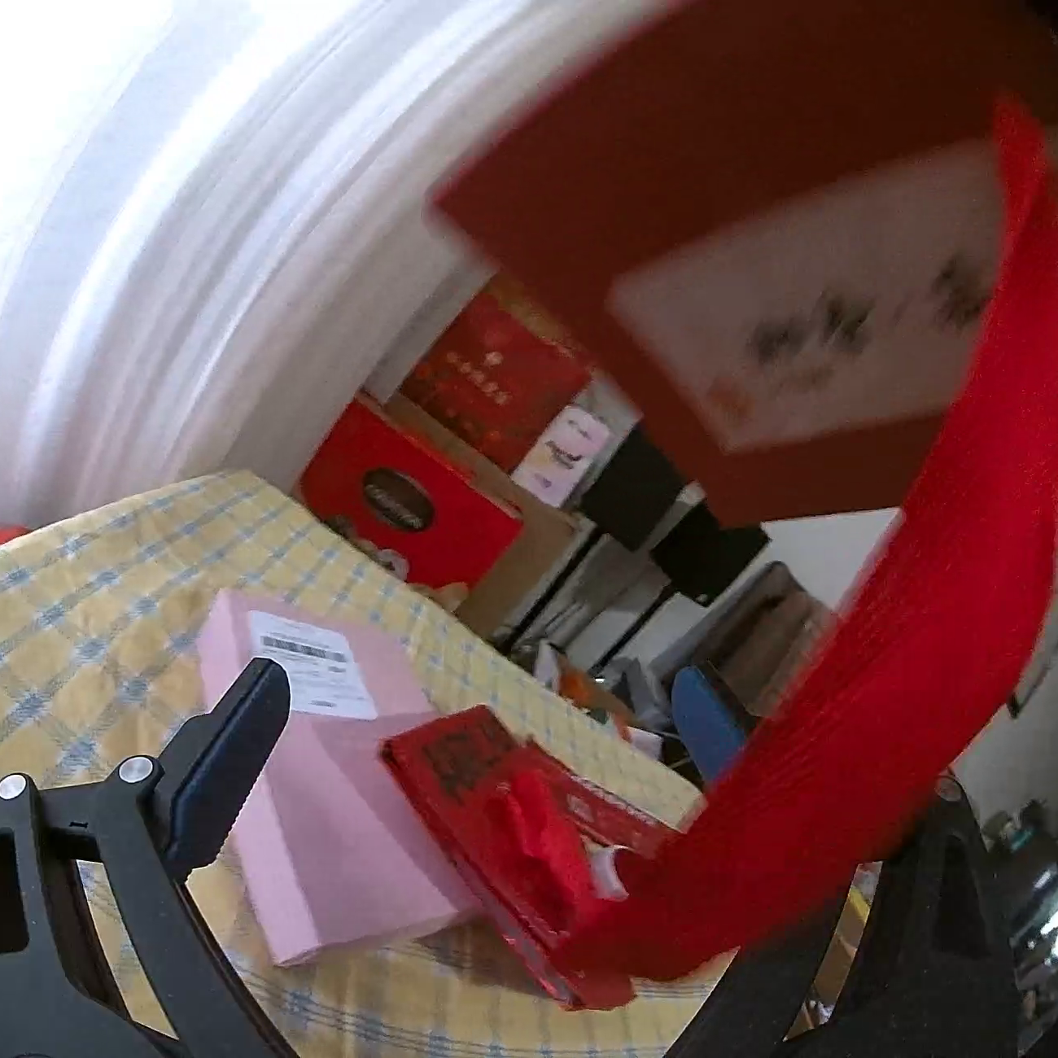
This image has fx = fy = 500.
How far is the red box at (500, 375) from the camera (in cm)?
78.1
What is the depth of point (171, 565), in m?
0.258
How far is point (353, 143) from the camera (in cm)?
30.7
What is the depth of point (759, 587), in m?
1.143
